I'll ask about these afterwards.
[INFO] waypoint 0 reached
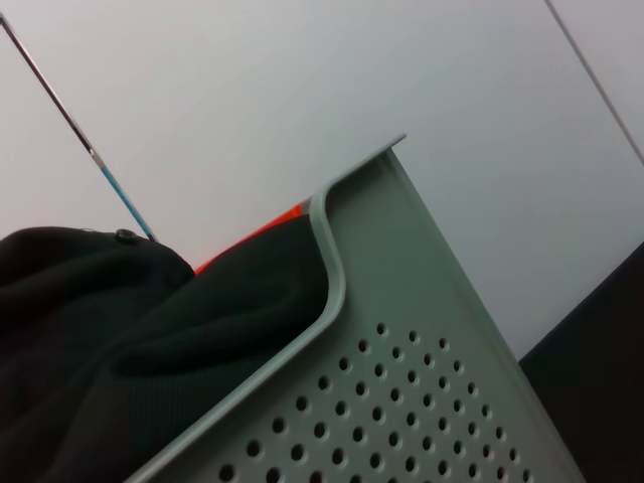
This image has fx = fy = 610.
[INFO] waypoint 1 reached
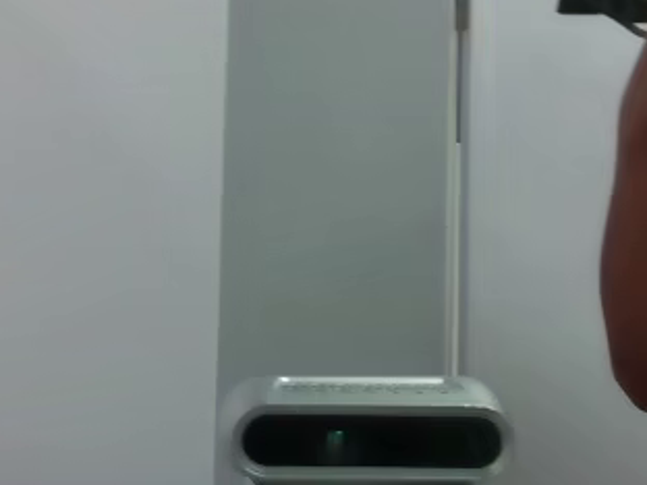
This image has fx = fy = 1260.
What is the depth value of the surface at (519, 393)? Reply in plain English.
Looks like 124.8 cm.
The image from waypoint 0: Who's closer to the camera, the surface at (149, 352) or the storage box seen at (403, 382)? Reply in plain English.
The surface at (149, 352) is closer.
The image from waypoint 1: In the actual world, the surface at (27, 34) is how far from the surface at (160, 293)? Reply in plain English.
Estimated: 19.3 cm.
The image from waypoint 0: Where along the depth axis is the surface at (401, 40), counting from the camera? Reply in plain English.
Looks like 47.1 cm.
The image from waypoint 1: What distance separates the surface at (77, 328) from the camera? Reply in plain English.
Around 81.4 cm.
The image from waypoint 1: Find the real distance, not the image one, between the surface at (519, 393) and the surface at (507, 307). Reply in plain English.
That's roughly 8.5 cm.
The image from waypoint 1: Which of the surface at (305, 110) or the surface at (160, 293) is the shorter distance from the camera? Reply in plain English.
It looks like the surface at (160, 293) is nearer.
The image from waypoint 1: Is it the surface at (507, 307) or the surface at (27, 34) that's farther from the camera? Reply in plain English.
That's the surface at (507, 307).
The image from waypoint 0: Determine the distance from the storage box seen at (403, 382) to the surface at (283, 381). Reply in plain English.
4.8 cm or so.
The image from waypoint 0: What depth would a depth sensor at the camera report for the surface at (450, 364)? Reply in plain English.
The surface at (450, 364) sits about 23.1 cm away.
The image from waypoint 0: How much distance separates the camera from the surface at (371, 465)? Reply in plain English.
Depth: 20.6 cm.
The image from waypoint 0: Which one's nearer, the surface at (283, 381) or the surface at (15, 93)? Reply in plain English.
The surface at (283, 381) is closer.
